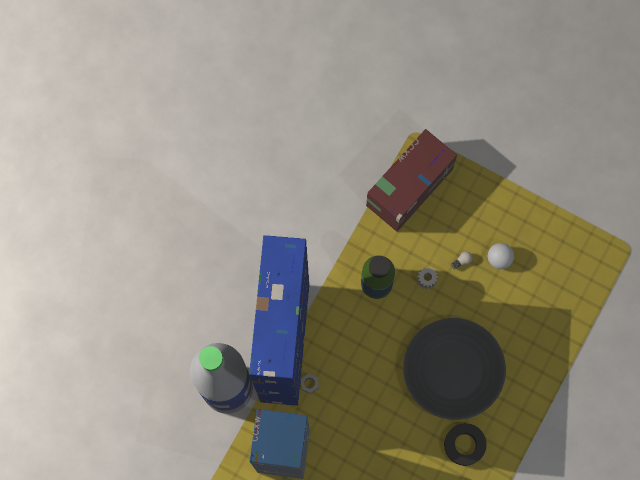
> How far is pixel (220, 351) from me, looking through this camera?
1.87 m
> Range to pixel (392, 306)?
2.11 m
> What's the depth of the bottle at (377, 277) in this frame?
2.00 m
